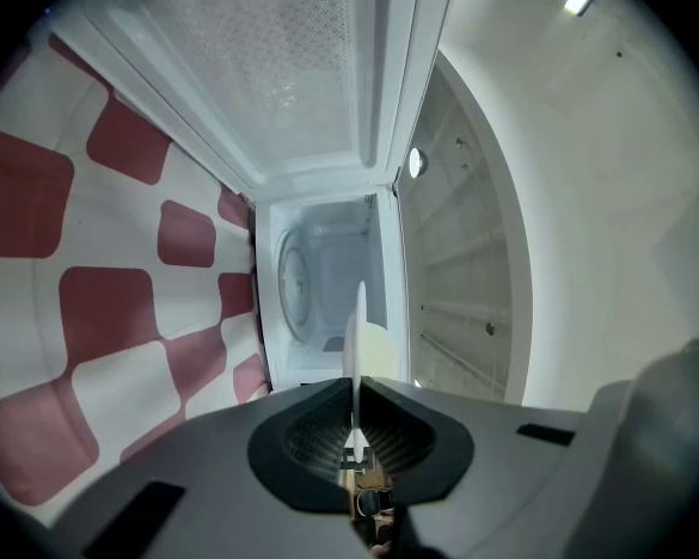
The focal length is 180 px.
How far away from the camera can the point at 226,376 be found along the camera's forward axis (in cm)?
19.2

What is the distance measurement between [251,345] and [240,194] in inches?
9.99

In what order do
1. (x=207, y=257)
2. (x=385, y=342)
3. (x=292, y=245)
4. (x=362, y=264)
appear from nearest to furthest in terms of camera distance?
(x=385, y=342)
(x=207, y=257)
(x=292, y=245)
(x=362, y=264)

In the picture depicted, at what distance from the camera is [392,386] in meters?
0.088

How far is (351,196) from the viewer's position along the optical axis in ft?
0.917

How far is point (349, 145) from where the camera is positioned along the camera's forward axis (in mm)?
183

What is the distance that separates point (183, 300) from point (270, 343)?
0.155 metres

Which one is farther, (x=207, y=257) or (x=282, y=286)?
(x=282, y=286)

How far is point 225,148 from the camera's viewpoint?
153 mm

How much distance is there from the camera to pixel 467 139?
223.6cm

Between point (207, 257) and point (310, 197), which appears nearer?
point (207, 257)

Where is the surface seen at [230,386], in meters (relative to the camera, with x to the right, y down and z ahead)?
(-0.161, 0.143, 0.194)

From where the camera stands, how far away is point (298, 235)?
405 mm

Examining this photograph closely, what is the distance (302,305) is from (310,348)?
10.5 cm

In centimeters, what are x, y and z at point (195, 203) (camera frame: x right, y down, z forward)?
(-18.4, -9.3, 16.9)

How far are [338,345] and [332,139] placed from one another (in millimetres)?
368

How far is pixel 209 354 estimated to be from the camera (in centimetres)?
17.3
